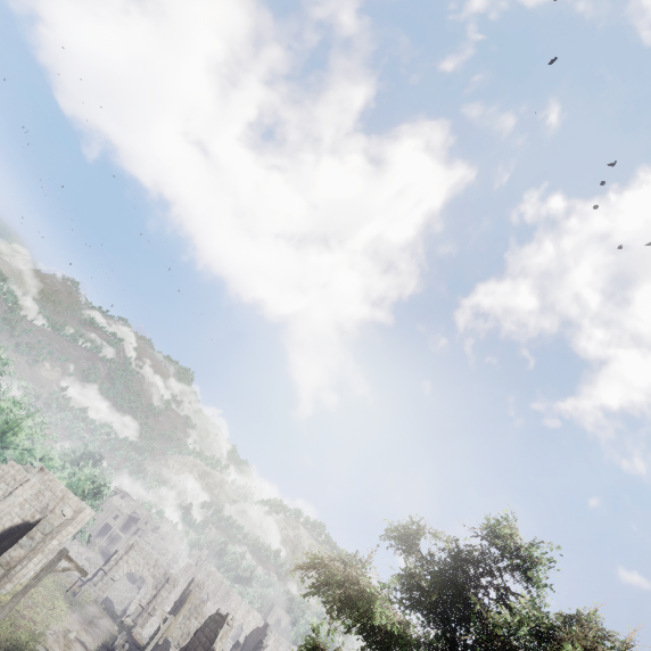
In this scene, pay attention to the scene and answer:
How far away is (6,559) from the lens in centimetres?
1774

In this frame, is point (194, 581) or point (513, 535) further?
point (194, 581)

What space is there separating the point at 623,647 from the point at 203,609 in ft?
115

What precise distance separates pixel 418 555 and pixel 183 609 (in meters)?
30.6

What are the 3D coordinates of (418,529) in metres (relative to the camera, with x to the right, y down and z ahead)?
(3.25, 7.23, 12.66)

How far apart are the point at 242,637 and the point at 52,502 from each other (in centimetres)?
5586

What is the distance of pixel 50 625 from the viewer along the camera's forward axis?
2323 centimetres

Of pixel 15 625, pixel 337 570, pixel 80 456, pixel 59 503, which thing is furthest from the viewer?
pixel 80 456

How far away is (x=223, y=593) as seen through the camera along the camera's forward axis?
6685cm

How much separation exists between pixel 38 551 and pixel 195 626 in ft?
60.7

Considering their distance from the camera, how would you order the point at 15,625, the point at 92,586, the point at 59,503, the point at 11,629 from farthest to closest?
the point at 92,586 > the point at 59,503 > the point at 15,625 > the point at 11,629

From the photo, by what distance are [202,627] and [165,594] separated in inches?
810

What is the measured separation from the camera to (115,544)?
239 feet

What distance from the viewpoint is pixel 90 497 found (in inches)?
1363

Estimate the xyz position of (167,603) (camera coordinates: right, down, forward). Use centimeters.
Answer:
(-2727, 4831, 6136)

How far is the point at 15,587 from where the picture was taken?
23.7 m

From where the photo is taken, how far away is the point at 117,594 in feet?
154

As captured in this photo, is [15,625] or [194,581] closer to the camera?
[15,625]

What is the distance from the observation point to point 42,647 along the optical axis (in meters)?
19.7

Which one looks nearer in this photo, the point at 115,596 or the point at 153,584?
the point at 153,584

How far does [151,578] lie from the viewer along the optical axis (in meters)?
40.1

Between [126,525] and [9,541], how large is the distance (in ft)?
217

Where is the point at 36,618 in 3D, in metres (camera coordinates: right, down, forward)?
(-18.43, 18.79, 22.53)
